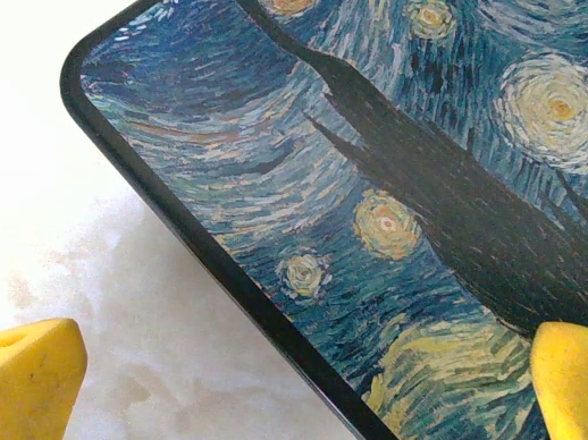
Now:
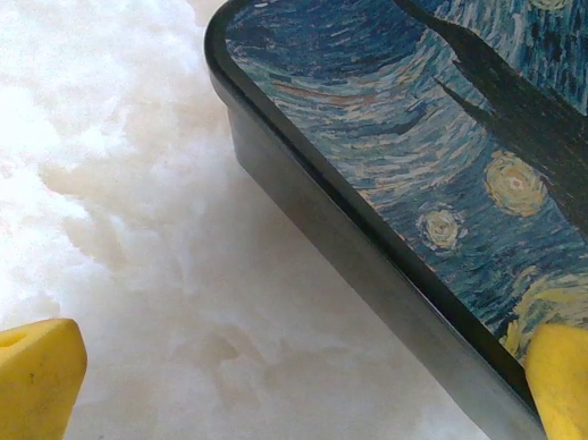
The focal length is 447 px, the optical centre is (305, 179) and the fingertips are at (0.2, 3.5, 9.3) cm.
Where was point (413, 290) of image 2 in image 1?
[271, 341]
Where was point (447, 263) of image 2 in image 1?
[308, 313]
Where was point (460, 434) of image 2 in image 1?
out of view
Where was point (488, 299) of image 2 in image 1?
[352, 352]
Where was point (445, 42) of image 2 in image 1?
[317, 74]
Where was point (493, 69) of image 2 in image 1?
[368, 102]
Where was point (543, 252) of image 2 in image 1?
[414, 298]
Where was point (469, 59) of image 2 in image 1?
[342, 92]
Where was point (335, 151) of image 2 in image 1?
[191, 193]
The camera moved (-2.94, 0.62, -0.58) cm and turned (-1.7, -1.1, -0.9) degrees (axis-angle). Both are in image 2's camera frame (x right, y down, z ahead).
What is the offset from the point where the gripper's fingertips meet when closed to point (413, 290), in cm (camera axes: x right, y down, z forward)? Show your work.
Same point in image 1: (271, 341)
Lens distortion: small
Without the rotation = (271, 341) rotated by (1.7, 1.1, 0.9) degrees = (278, 325)
Shift in x = 278 - 413 = -135 px
Pixels from centre = 278 - 305 = -27 px
Depth = (focal length * move right - pixels from centre * move ahead) / shift = (447 * (-2.94) - (-27) * (-0.58)) / (-135) = (-1314.18 - 15.66) / (-135) = -1329.84 / (-135) = 9.9 cm
Right of the camera = (x - centre x) * depth / focal length = (413 - 305) * 9.9 / 447 = 2.4 cm
Down from the camera = (y - centre y) * depth / focal length = (290 - 179) * 9.9 / 447 = 2.5 cm
Offset = (right, down, depth) - fingertips = (2.4, 2.5, 9.9) - (0.2, 3.5, 9.3) = (2.2, -1.0, 0.6) cm
Would closing now pinch that exact spot? maybe
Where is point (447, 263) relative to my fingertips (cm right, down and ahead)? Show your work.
Same point in image 1: (308, 313)
Lens distortion: small
Without the rotation = (308, 313) rotated by (1.7, 1.1, 0.9) degrees = (315, 299)
Shift in x = 315 - 447 = -132 px
Pixels from centre = 315 - 305 = 10 px
Depth = (focal length * move right - pixels from centre * move ahead) / shift = (447 * (-2.94) - 10 * (-0.58)) / (-132) = (-1314.18 - (-5.8)) / (-132) = -1308.38 / (-132) = 9.9 cm
Right of the camera = (x - centre x) * depth / focal length = (447 - 305) * 9.9 / 447 = 3.1 cm
Down from the camera = (y - centre y) * depth / focal length = (263 - 179) * 9.9 / 447 = 1.9 cm
Offset = (right, down, depth) - fingertips = (3.1, 1.9, 9.9) - (0.2, 3.5, 9.3) = (2.9, -1.6, 0.6) cm
Would closing now pinch that exact spot? maybe
